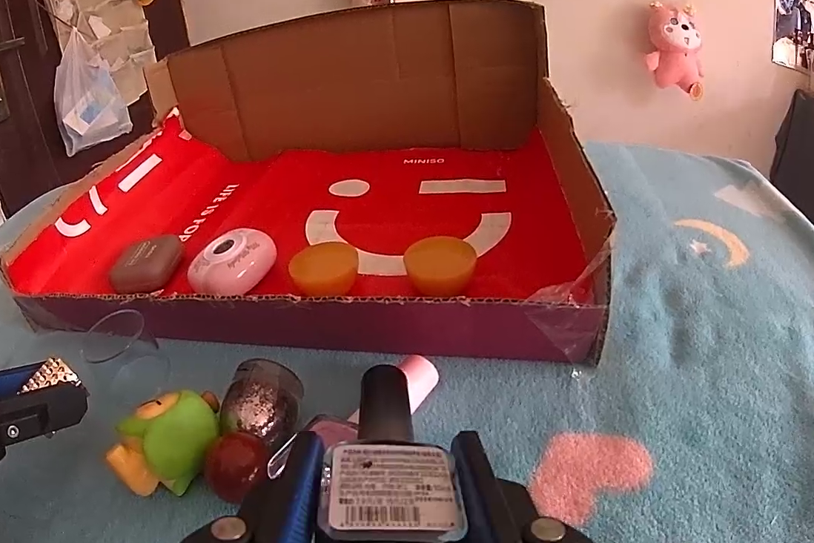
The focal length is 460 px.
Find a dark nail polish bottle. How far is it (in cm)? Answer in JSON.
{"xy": [390, 498], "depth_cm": 9.9}
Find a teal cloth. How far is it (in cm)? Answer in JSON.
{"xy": [699, 377], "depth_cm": 17.0}
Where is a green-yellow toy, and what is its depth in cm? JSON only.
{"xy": [167, 435], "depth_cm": 14.7}
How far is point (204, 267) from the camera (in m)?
0.235
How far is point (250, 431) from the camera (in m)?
0.160
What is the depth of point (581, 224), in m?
0.196
